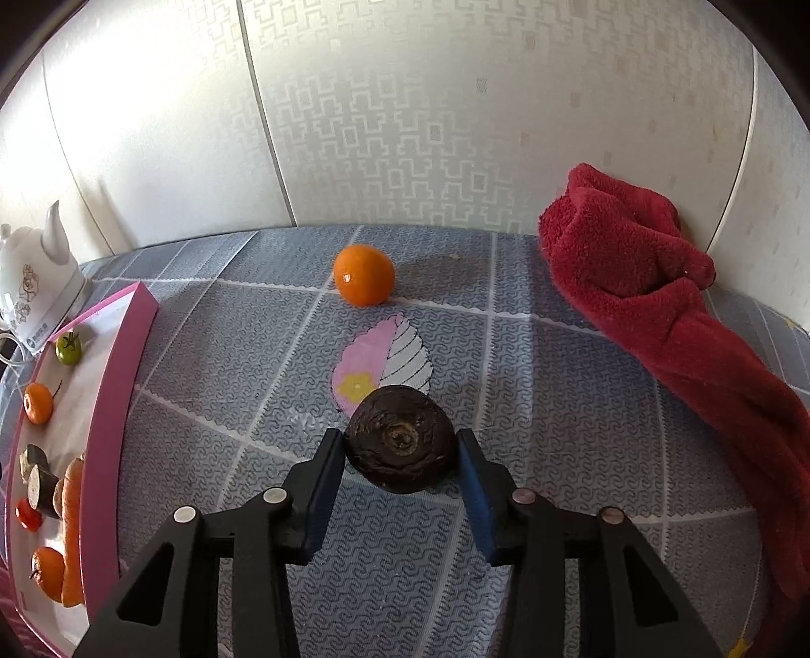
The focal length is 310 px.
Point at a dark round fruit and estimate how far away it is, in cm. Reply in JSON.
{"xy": [400, 437], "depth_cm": 10.9}
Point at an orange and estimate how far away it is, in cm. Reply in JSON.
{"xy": [364, 270], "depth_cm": 16.1}
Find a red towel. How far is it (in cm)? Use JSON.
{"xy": [620, 259], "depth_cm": 10.9}
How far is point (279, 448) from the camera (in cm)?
13.2
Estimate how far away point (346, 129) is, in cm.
18.1
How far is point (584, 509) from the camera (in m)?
0.102
